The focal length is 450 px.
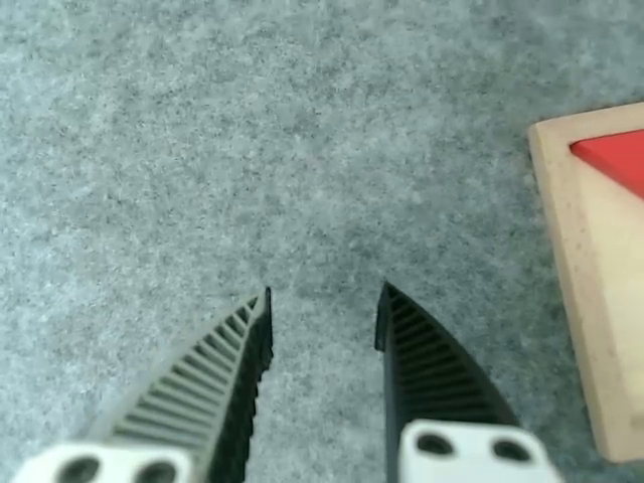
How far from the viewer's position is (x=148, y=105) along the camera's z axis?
18.0 cm

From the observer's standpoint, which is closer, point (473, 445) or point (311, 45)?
point (473, 445)

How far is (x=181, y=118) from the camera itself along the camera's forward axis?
17.9cm

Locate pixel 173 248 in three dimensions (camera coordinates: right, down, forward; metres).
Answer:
(-0.057, 0.002, 0.175)

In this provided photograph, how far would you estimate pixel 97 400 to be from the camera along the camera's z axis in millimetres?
172

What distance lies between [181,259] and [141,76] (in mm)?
75

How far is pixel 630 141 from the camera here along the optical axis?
6.40 inches

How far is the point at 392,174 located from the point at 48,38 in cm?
15.0

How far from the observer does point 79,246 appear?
0.18 m

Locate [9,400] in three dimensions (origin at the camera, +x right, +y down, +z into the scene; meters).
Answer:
(-0.119, 0.060, 0.173)

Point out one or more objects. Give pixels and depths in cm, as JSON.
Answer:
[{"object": "tray", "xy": [562, 252], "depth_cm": 16.1}]

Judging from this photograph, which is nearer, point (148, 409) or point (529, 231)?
point (148, 409)

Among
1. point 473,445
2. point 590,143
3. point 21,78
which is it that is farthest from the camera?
point 21,78

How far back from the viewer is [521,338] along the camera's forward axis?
0.17 metres

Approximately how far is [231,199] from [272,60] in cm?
5.7

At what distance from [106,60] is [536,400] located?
20.9cm

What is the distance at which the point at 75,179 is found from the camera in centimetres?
18.0

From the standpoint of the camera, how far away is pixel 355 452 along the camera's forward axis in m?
0.16
